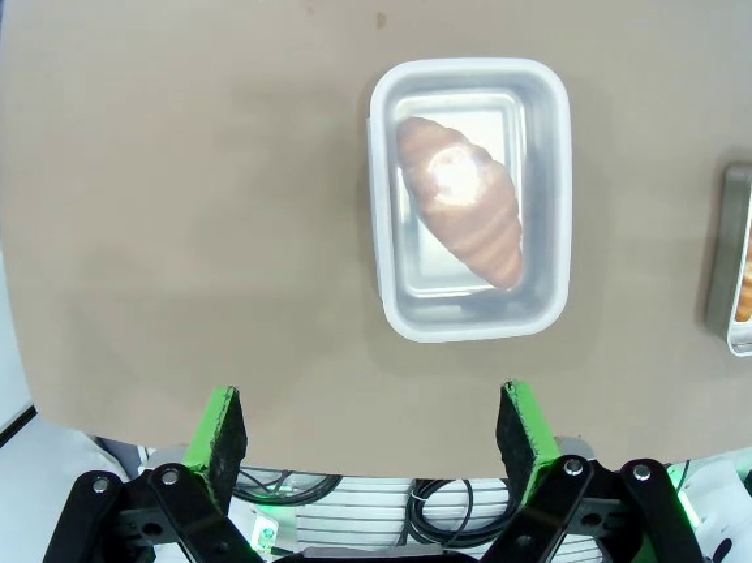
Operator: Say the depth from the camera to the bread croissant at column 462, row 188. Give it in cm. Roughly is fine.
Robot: 31cm
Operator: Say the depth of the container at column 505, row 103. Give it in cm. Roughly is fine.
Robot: 33cm
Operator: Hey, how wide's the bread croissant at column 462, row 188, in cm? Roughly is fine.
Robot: 7cm
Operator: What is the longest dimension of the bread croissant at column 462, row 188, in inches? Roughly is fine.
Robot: 5in
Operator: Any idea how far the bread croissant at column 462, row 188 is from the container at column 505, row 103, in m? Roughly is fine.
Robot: 0.09m
